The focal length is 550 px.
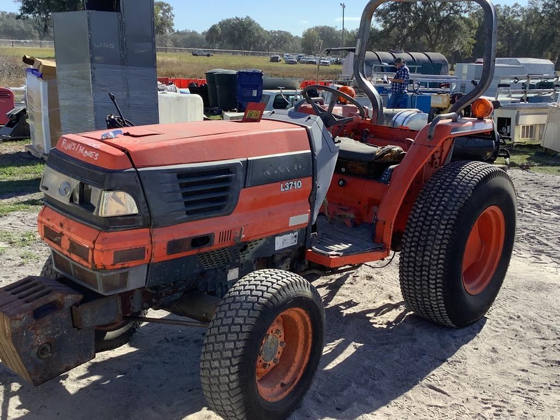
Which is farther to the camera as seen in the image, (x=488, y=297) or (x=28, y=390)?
(x=488, y=297)

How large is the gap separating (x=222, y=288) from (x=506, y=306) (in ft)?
8.15

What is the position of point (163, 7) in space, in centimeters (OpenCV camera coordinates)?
(-1507, -2619, 7144)

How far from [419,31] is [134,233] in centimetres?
4649

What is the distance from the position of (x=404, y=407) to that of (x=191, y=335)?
1.52 meters

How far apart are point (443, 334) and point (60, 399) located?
254 centimetres

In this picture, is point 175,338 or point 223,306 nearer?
point 223,306

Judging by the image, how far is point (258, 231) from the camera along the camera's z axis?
9.94ft

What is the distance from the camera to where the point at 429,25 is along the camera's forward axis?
1763 inches

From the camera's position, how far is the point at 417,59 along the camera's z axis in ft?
72.7

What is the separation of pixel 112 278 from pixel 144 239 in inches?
9.3

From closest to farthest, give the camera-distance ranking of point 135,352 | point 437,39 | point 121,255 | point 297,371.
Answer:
1. point 121,255
2. point 297,371
3. point 135,352
4. point 437,39

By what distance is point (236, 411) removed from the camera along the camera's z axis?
260cm

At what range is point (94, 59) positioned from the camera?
7461 mm

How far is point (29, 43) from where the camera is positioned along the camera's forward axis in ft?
165

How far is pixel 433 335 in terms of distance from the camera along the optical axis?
12.8 feet

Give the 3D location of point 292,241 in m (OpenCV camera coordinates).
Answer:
(0.08, 0.19, 3.31)

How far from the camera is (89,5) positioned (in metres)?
7.98

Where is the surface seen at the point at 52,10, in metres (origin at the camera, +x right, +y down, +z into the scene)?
(-9.83, -8.61, 23.80)

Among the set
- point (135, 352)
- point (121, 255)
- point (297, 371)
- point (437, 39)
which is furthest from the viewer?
point (437, 39)

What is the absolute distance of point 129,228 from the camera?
8.25 feet

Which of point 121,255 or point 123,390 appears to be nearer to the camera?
point 121,255

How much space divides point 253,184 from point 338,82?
11.6m
